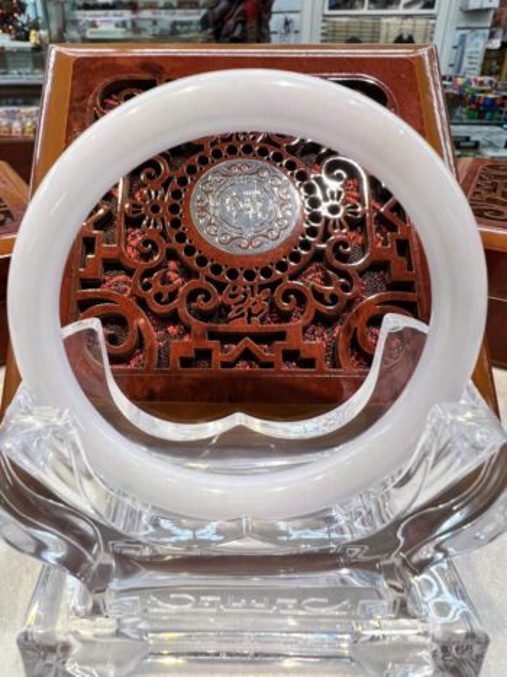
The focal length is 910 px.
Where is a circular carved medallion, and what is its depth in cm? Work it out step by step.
Pixel: (245, 206)
Edge pixels: (190, 203), (300, 209)
Apparent span = sqrt((300 - 190)^2 + (209 - 203)^2) = 110 px
Real span ≈ 2.3 cm
Depth = focal length * real span / apparent span = 910 * 2.3 / 110 = 19.0 cm
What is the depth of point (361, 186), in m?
0.197
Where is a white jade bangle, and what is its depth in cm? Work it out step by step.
Pixel: (287, 118)
Edge pixels: (9, 283), (483, 279)
Apparent span = sqrt((483 - 9)^2 + (283 - 279)^2) = 474 px
Real span ≈ 7.7 cm
Depth = focal length * real span / apparent span = 910 * 7.7 / 474 = 14.8 cm
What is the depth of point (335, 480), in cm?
15.4
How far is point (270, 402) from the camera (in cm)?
18.7
